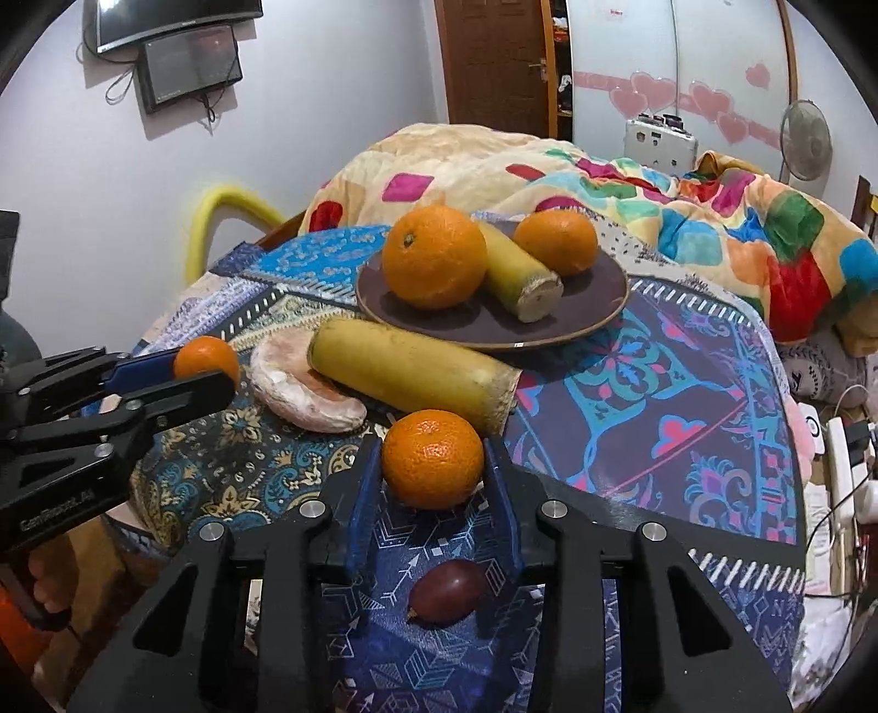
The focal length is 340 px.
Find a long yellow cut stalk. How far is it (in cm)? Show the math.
Position in the image: (412, 378)
Edges: (400, 411), (423, 335)
Apparent size = √((423 − 400)² + (411 − 335)²) = 79 px
Physical size ≈ 3.5 cm
Depth = focal length × physical size / apparent size = 340 × 3.5 / 79 = 15.1 cm
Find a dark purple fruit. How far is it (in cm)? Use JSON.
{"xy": [446, 592], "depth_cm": 8.9}
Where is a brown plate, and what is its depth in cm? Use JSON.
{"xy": [593, 324], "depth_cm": 16.7}
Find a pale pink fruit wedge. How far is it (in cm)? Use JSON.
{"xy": [305, 392], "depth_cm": 15.9}
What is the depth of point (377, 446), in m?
0.11
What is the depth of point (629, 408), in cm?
15.3
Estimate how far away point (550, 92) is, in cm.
134.5
